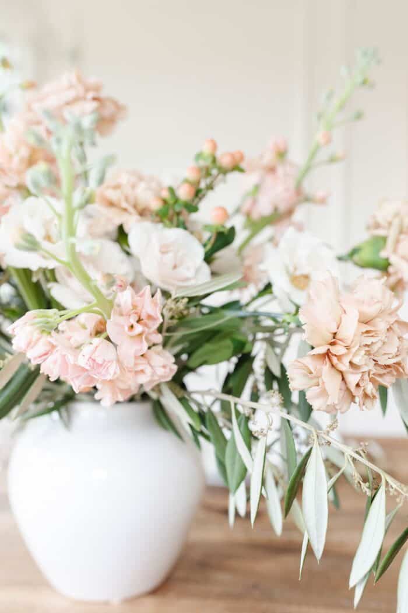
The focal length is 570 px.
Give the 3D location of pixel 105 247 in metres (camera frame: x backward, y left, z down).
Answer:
(-0.55, 0.10, -0.06)

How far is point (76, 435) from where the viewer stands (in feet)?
2.04

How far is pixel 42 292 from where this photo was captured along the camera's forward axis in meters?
0.63

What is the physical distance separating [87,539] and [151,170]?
4.92 feet

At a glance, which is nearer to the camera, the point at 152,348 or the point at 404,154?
the point at 152,348

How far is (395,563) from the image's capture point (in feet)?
2.45

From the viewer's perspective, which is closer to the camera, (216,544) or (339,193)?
(216,544)

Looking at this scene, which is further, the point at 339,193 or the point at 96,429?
the point at 339,193

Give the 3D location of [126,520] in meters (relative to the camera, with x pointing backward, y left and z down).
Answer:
(-0.60, 0.08, 0.22)

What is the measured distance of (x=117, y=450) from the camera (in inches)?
23.9

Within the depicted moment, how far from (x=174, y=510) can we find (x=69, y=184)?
37cm

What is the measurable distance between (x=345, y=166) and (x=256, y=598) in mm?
1491

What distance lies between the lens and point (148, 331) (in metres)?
0.47

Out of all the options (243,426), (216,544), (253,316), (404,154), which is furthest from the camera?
(404,154)

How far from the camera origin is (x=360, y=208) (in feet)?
6.14

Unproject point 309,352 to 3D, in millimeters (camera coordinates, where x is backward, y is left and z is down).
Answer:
(-423, -79, 34)

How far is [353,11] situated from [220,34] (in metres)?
0.43

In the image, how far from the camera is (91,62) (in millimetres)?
1918

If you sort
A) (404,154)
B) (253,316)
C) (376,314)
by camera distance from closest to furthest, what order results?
(376,314), (253,316), (404,154)

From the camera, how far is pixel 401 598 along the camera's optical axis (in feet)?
1.34

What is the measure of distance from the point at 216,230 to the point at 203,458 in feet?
2.04

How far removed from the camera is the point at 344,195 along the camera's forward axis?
6.10 ft

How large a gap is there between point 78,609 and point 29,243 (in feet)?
1.44
